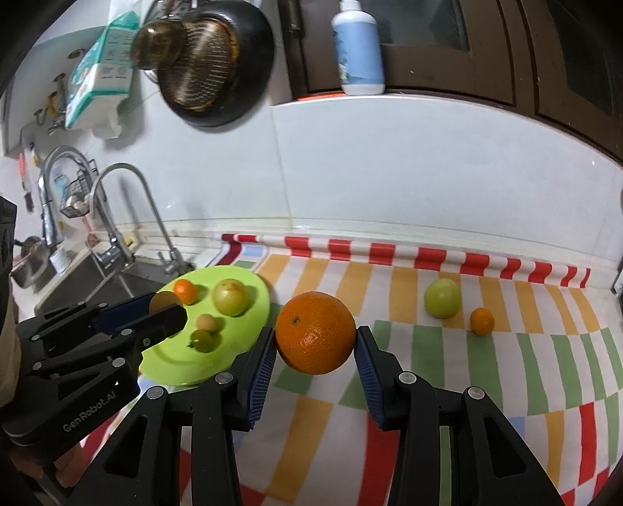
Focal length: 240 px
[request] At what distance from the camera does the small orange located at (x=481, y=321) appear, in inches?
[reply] roughly 8.8 in
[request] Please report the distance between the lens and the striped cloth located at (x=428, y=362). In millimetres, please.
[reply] roughly 222 mm
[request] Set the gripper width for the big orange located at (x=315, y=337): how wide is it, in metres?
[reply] roughly 0.038 m
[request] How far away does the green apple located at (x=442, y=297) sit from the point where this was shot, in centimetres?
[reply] roughly 25.2 cm
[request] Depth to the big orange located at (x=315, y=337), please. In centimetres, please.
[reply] roughly 10.2 cm
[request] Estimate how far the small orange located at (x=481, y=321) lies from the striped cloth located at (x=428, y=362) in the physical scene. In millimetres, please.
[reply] roughly 81 mm
